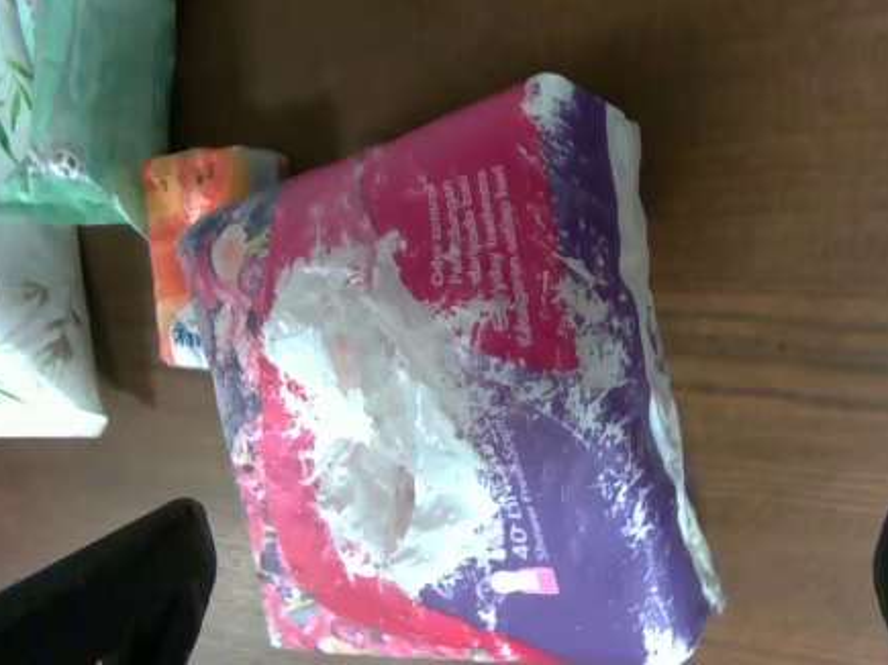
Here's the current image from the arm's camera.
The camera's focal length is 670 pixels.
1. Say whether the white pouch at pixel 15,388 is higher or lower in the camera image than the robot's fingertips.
Higher.
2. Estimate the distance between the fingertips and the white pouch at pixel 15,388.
Approximately 10.5 in.
